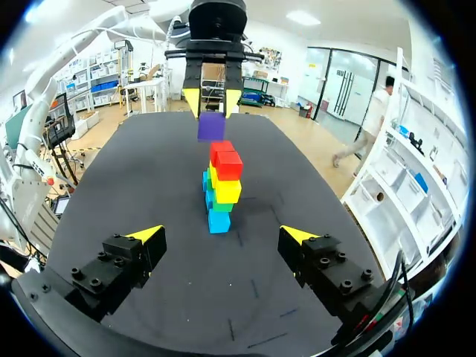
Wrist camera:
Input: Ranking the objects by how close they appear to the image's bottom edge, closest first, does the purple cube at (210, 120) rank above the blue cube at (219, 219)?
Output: no
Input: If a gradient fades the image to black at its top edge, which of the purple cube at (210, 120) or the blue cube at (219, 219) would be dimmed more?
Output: the purple cube
